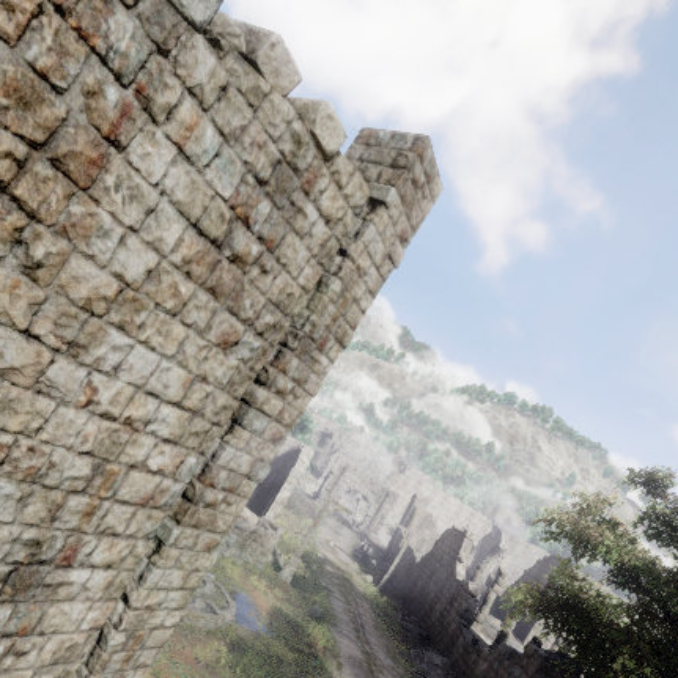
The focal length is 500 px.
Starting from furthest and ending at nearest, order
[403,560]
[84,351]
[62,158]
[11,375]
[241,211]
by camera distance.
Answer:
1. [403,560]
2. [241,211]
3. [84,351]
4. [11,375]
5. [62,158]

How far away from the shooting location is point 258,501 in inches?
1376

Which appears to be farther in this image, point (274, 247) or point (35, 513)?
point (274, 247)

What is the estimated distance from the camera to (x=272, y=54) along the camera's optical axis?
556cm

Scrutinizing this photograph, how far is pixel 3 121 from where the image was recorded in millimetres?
3798

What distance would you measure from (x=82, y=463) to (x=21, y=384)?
4.40 ft

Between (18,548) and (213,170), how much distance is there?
15.5 ft

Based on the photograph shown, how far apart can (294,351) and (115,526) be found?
11.3ft

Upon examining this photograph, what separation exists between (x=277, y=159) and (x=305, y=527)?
1541 inches

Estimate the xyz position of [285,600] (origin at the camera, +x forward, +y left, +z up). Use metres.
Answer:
(22.38, 2.56, -12.01)

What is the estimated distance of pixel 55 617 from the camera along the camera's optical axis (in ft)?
19.5

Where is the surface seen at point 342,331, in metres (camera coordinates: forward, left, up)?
(8.29, 0.00, 0.12)

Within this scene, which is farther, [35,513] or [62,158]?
[35,513]

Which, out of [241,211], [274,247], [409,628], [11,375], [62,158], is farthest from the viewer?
[409,628]

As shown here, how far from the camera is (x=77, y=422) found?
529 centimetres

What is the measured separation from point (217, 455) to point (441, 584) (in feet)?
98.7

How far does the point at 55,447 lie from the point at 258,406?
2842 mm

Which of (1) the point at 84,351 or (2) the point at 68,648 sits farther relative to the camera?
(2) the point at 68,648

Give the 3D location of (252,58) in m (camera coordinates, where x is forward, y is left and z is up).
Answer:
(5.48, 0.96, 2.98)

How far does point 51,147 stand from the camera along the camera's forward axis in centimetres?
414

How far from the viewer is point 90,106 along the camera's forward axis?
429 cm

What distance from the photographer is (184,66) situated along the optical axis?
15.9 ft

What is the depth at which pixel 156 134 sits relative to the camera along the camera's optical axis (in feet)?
15.9
